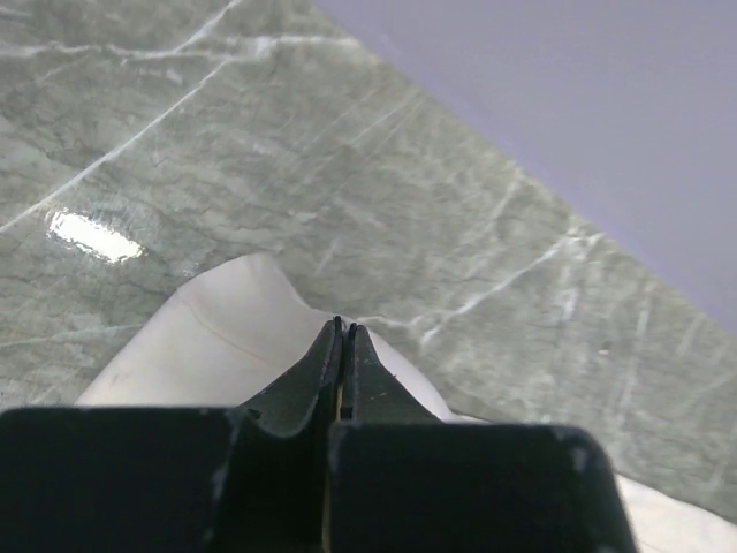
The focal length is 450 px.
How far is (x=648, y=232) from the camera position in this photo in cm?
37.3

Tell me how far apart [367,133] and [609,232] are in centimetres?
24.1

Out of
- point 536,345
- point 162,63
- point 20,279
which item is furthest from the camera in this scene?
point 536,345

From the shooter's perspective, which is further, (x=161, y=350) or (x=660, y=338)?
(x=660, y=338)

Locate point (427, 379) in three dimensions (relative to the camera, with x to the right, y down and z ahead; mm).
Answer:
(44, 72, 324)

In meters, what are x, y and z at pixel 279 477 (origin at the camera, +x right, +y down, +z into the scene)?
(-0.010, 0.022, 0.049)

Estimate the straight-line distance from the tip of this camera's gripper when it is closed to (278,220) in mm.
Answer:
145

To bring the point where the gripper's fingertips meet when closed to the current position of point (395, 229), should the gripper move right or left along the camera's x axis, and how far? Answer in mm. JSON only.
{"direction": "right", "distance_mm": 26}

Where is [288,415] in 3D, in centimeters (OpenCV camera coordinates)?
(-1.3, 2.3, 7.5)

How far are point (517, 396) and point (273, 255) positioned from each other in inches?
8.92

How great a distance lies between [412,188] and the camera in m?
0.315

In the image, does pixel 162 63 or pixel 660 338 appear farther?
pixel 660 338

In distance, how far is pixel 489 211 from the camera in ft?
1.130

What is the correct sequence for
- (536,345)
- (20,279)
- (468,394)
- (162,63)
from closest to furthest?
(20,279)
(162,63)
(468,394)
(536,345)

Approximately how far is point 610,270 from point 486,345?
0.501 ft

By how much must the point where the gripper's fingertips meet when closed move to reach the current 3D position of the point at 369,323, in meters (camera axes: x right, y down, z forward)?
(0.007, 0.012, 0.154)

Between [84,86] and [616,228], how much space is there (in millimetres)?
398

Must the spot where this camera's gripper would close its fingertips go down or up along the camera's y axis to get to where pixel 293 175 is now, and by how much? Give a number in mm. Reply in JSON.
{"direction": "up", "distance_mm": 82}

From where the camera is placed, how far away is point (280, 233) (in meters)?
0.276

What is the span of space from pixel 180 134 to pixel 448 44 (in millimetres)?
169

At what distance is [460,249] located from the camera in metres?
0.333

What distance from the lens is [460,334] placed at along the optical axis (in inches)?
13.21

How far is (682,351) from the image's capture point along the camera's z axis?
17.88 inches

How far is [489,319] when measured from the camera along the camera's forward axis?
0.348m

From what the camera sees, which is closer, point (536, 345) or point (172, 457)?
point (172, 457)

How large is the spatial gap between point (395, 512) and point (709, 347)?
0.578 metres

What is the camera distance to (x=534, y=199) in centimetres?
36.4
